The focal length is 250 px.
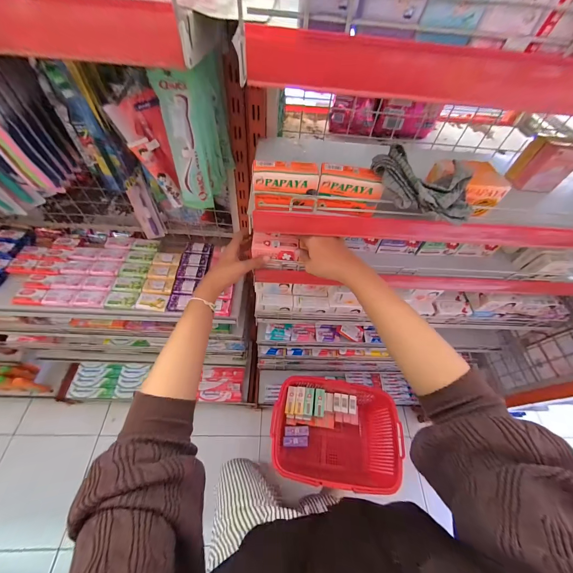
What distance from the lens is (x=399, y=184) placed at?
329 millimetres

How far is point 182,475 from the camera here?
0.866 ft

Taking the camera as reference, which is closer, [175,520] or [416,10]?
[416,10]

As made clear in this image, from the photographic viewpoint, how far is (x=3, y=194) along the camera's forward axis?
0.492 meters

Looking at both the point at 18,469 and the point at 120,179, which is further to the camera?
the point at 18,469

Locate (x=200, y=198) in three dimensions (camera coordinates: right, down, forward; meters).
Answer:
(-0.166, -0.170, 0.485)

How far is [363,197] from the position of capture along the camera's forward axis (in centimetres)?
36.8

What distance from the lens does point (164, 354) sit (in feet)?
1.172

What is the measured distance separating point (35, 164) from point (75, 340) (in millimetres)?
746

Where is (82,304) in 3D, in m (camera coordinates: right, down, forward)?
(-0.563, 0.050, 0.690)

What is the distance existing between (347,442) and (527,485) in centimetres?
89.4

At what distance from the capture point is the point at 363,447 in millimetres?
952

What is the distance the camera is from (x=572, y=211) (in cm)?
68.5

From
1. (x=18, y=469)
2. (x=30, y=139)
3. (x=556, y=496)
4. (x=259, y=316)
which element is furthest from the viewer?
(x=18, y=469)

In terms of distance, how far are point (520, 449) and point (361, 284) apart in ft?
0.749

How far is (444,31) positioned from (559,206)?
0.798 m

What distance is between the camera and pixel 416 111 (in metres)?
0.710

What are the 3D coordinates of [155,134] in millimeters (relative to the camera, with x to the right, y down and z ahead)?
(-228, -263, 434)

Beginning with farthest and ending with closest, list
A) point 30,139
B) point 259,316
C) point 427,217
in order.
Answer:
point 259,316 → point 30,139 → point 427,217

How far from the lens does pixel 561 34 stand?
22.6 centimetres

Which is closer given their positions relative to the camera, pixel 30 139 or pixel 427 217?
pixel 427 217

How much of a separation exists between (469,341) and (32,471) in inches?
82.55

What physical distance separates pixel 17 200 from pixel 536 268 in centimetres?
108.5
